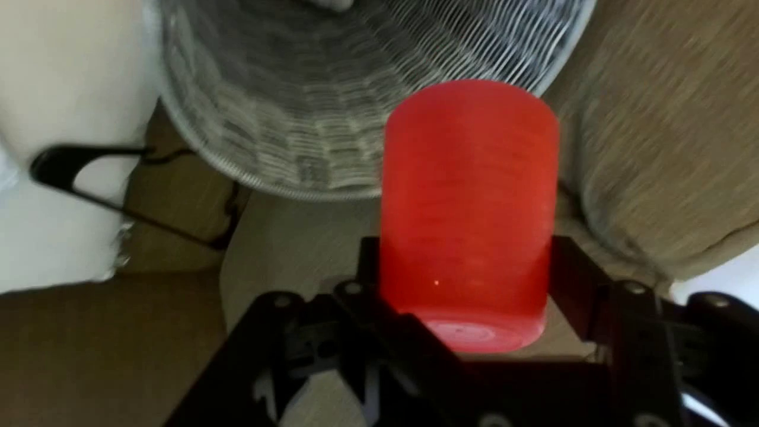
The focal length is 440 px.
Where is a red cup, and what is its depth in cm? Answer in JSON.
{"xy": [472, 131], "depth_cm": 13.5}
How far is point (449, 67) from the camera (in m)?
0.40
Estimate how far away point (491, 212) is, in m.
0.13
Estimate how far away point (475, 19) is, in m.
0.39
